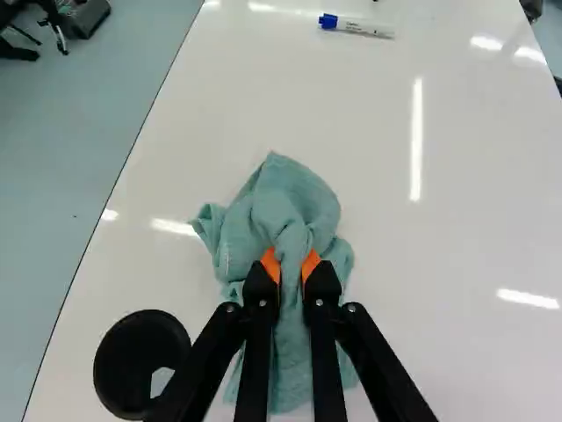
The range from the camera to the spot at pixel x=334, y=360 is 98 mm.
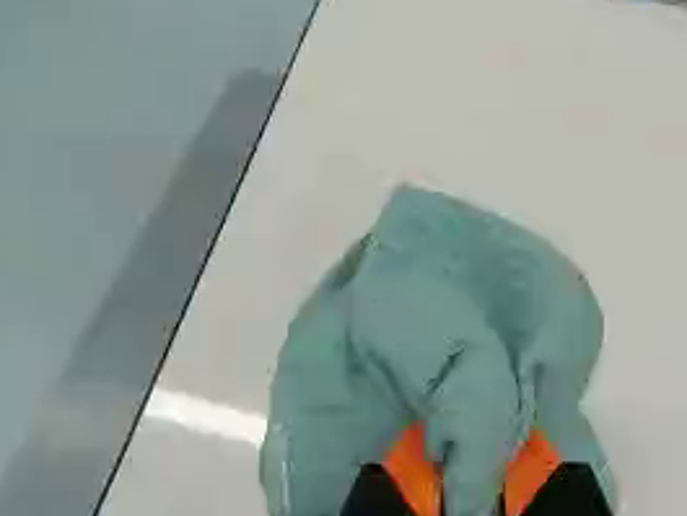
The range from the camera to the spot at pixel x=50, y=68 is 1656 mm.
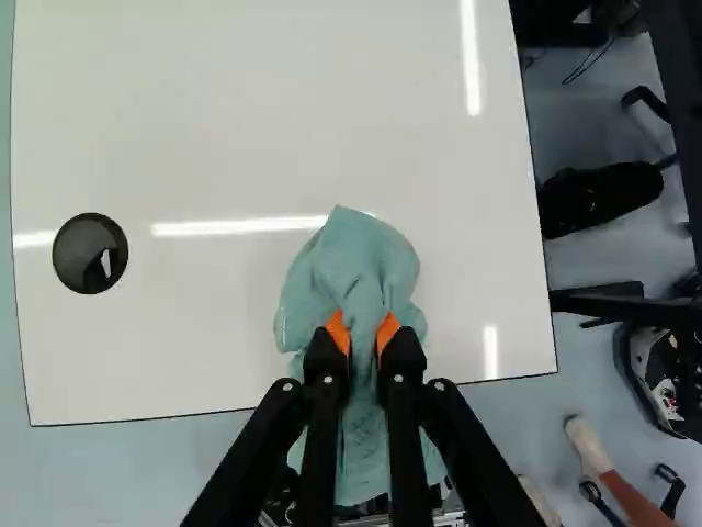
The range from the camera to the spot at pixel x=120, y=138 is 287 mm.
